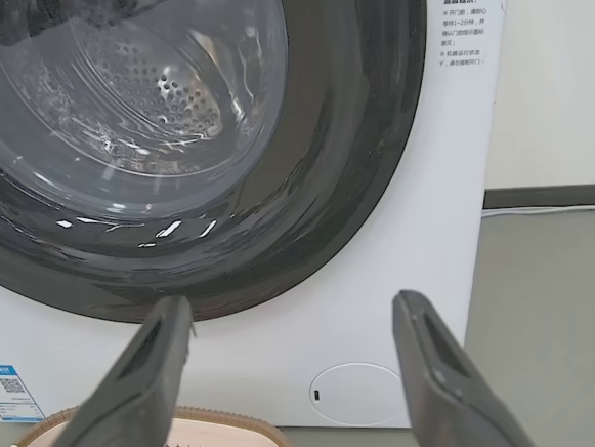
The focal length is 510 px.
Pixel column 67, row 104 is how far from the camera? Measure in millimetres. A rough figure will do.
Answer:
Roughly 420 mm
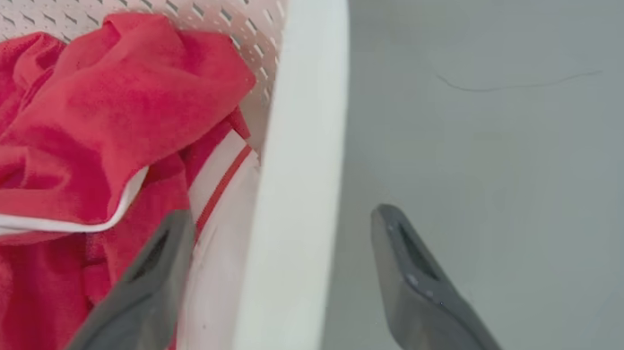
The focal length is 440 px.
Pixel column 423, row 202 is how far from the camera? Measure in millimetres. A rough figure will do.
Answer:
Roughly 215 mm
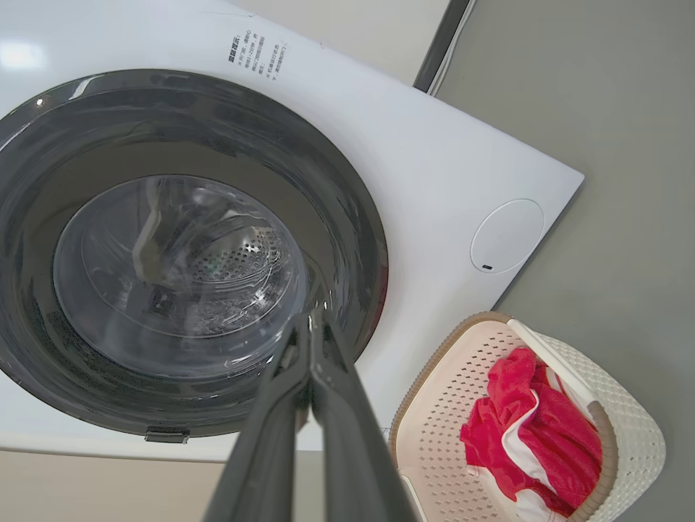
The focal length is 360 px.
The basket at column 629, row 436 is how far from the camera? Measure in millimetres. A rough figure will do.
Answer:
Roughly 295 mm
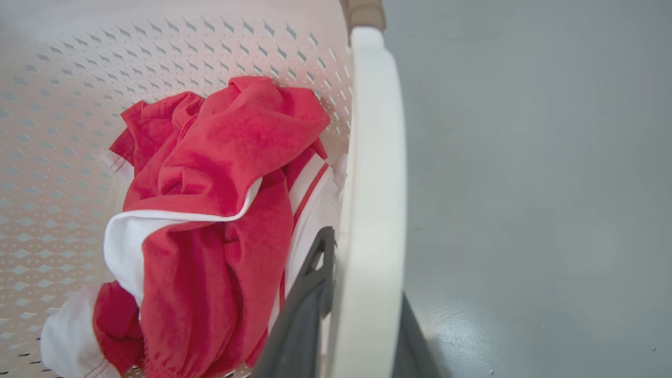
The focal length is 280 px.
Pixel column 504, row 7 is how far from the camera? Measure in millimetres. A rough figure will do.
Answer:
Roughly 364 mm
